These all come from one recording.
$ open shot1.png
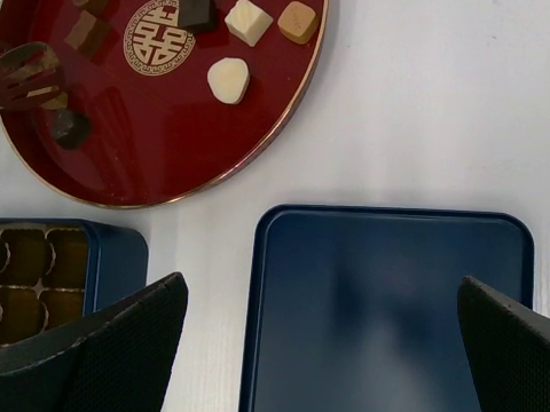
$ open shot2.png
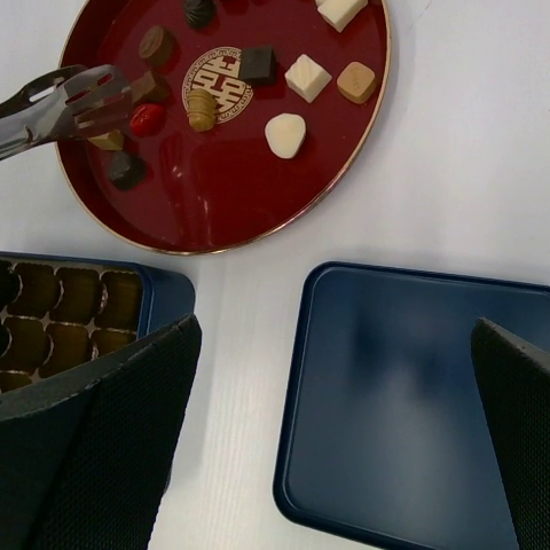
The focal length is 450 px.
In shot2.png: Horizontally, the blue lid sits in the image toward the right.
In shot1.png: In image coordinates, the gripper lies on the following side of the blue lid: left.
